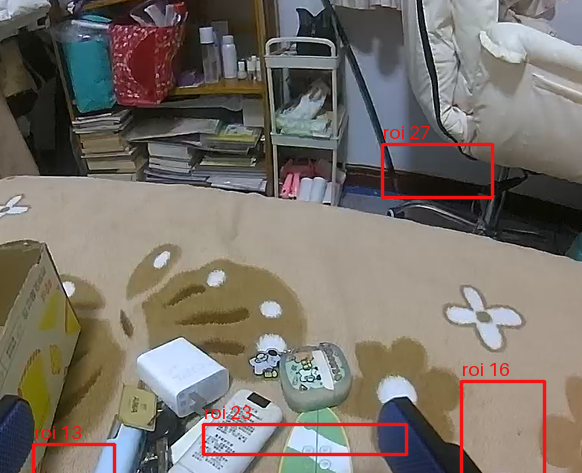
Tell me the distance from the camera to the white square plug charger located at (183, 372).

about 11.6 inches

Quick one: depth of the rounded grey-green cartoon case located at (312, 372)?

about 12.0 inches

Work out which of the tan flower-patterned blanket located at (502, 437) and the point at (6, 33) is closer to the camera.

the tan flower-patterned blanket located at (502, 437)

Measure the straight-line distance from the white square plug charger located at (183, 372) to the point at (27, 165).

about 49.6 inches

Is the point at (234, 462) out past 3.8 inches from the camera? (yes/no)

yes

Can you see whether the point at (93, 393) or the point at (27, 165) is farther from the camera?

the point at (27, 165)

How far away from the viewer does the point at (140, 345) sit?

about 13.8 inches

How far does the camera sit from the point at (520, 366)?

about 13.3 inches

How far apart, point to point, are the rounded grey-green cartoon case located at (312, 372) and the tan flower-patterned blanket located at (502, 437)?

about 7.1 inches

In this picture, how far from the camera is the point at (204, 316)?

about 14.9 inches

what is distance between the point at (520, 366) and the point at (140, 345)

about 14.6 inches

